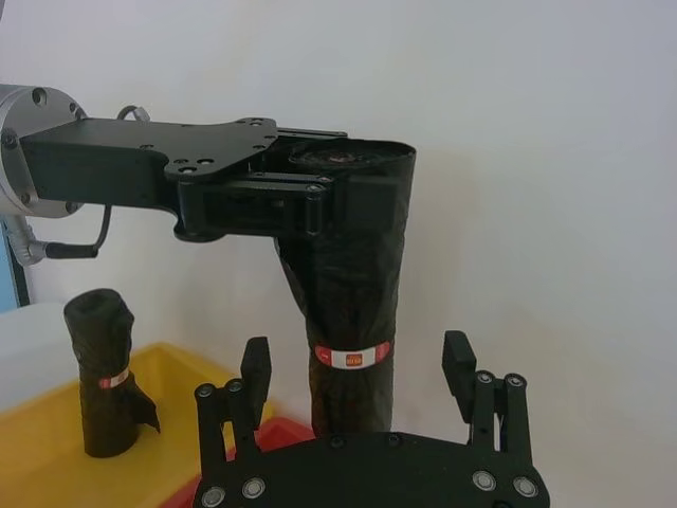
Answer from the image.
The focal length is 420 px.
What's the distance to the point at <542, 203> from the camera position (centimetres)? It's roughly 21.6 centimetres from the lens.
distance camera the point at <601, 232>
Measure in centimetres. Roughly 20.3 centimetres.
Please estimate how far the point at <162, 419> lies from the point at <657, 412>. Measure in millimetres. Around 436 millimetres, point to point.
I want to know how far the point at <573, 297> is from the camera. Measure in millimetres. Approximately 217 millimetres.
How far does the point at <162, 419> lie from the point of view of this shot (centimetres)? Approximately 44.5 centimetres.
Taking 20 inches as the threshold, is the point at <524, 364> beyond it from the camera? No.
